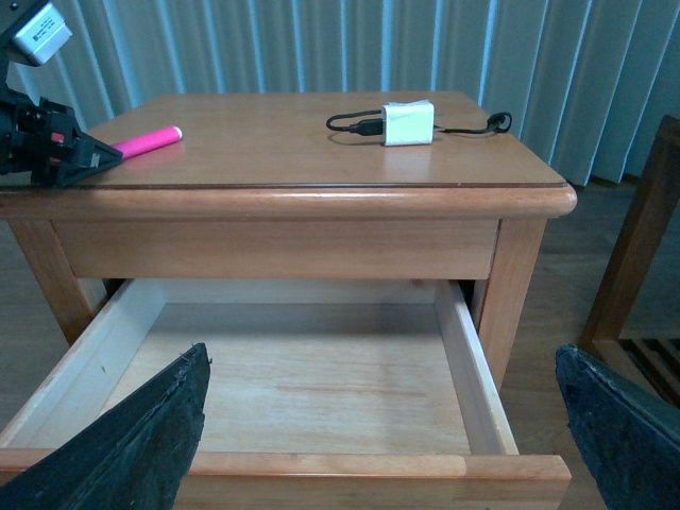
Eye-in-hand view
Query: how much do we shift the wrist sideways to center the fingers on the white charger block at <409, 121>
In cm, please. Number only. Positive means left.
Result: -6
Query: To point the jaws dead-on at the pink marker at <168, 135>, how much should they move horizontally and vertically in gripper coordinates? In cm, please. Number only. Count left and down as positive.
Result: [18, 3]
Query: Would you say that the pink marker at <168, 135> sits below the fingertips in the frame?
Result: no
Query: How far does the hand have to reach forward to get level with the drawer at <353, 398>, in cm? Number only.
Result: 20
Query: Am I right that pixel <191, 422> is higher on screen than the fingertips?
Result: no
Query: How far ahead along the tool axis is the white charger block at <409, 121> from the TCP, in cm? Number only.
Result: 33
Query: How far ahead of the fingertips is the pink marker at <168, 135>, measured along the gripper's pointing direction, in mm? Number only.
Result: 349
